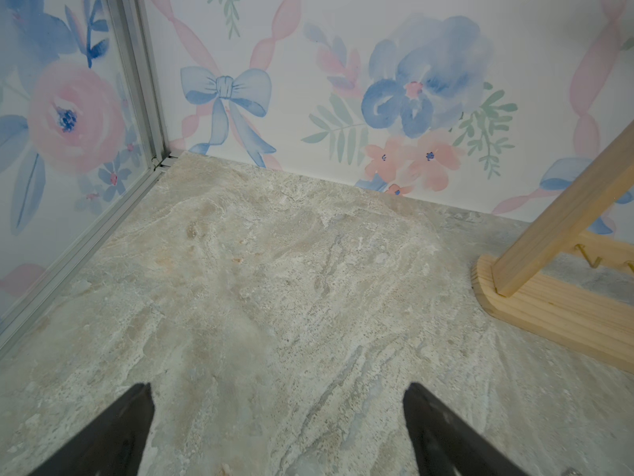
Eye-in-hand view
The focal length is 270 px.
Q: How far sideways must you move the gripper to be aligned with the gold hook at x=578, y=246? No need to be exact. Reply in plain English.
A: The TCP must translate sideways to align with the gold hook at x=578, y=246, by 29 cm to the right.
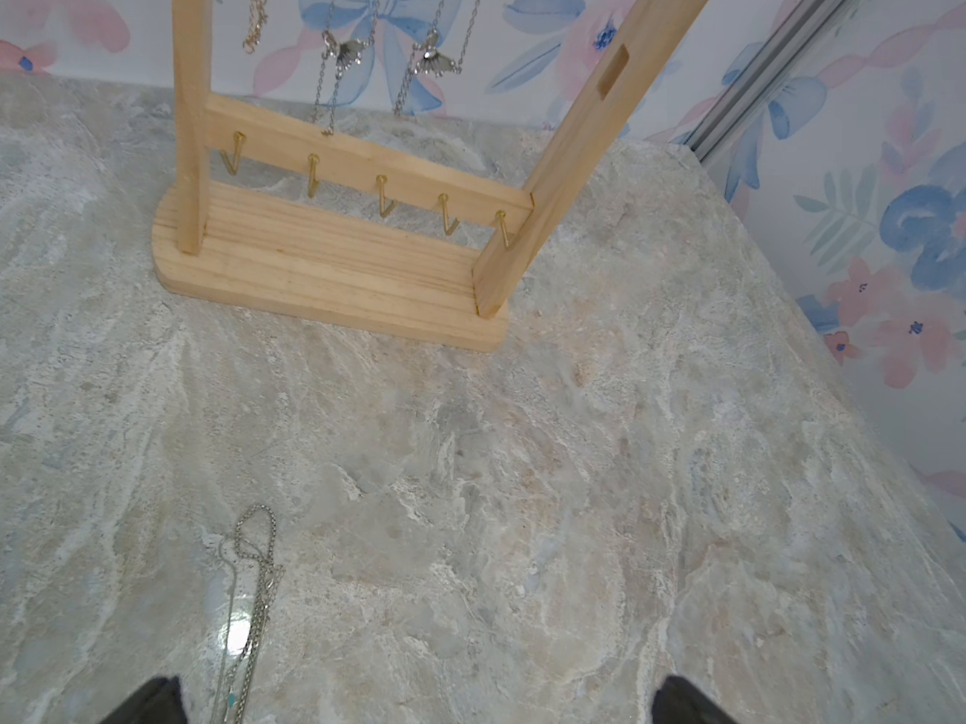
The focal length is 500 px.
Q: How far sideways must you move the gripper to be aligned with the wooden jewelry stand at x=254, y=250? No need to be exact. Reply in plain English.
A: The TCP must translate sideways to align with the wooden jewelry stand, by 11 cm to the left.
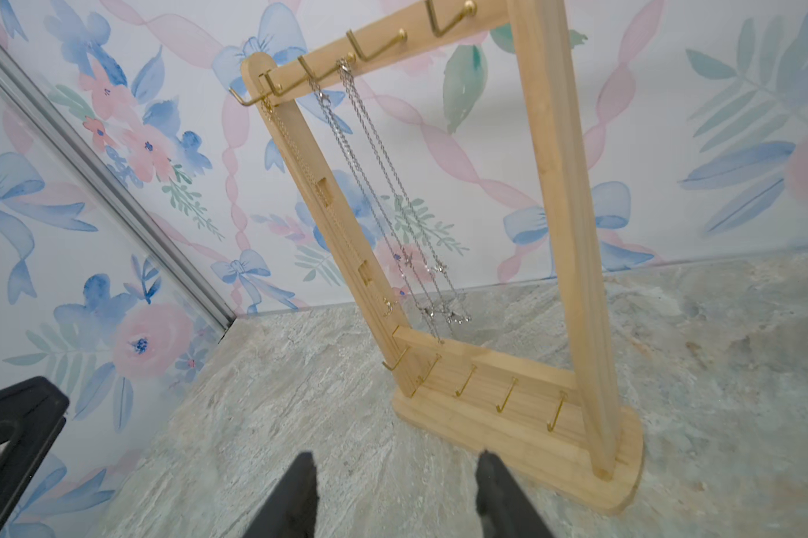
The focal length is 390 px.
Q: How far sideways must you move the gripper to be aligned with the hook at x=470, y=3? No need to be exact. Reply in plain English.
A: The TCP must translate sideways to align with the hook at x=470, y=3, by 3 cm to the right.
